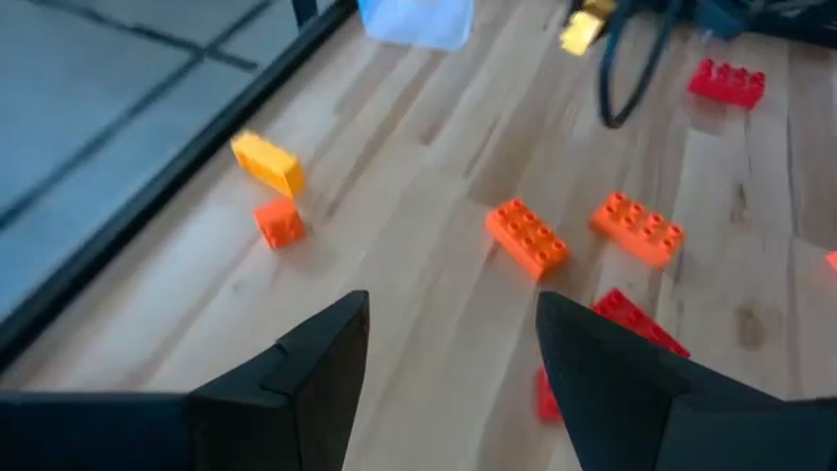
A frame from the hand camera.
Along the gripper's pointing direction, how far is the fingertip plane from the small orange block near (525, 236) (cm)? 21.5 centimeters along the approach axis.
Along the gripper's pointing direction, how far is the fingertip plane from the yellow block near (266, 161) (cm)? 26.5 centimeters along the approach axis.
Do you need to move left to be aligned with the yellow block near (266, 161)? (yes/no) yes
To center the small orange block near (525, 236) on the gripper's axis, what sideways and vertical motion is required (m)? Move 0.069 meters to the right and 0.055 meters down.
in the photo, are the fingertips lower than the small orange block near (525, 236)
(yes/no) Yes.
